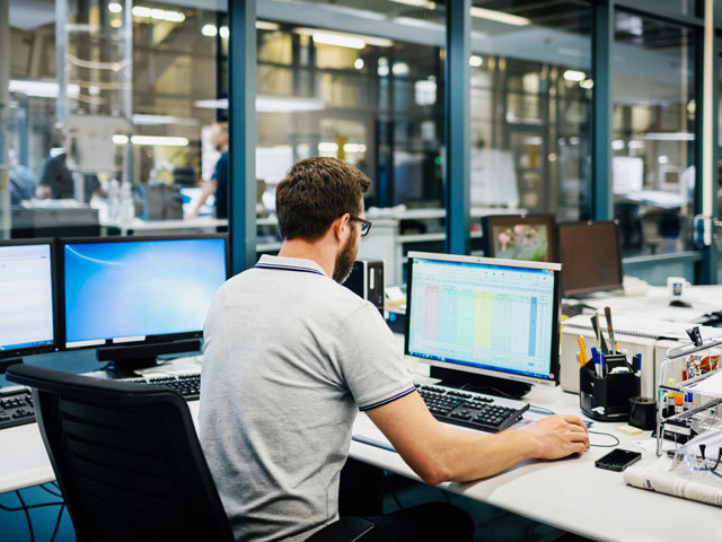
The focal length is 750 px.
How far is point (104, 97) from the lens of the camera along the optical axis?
16.4 ft

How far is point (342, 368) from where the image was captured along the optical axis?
1438 millimetres

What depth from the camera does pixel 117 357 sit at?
2366mm

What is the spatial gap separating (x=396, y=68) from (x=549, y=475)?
9.22m

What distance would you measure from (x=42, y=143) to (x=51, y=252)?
2705 millimetres

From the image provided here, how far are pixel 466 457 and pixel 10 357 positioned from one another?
1.37 meters

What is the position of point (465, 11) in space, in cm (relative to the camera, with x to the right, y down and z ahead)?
(51, -127, 371)

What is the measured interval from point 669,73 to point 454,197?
3.02 metres

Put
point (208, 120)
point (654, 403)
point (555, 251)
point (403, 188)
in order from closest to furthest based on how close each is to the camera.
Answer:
point (654, 403)
point (555, 251)
point (208, 120)
point (403, 188)

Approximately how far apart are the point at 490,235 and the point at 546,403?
4.33 ft

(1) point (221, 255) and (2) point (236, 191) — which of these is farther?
(2) point (236, 191)

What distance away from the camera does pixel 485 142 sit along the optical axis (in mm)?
9967

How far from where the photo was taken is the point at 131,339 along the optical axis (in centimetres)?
237

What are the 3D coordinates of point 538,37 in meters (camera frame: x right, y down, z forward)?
(1.97, -2.58, 8.40)

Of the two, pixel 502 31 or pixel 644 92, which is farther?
pixel 502 31

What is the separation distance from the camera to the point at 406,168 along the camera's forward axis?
10.5 metres

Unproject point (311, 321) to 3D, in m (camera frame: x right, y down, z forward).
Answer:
(-0.09, 0.10, 1.43)

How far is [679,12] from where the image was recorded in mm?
5147

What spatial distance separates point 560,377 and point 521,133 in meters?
8.46

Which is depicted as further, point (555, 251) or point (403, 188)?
point (403, 188)

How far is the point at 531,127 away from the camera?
406 inches

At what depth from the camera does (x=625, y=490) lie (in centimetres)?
155

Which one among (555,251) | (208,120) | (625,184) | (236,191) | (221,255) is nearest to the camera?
(221,255)
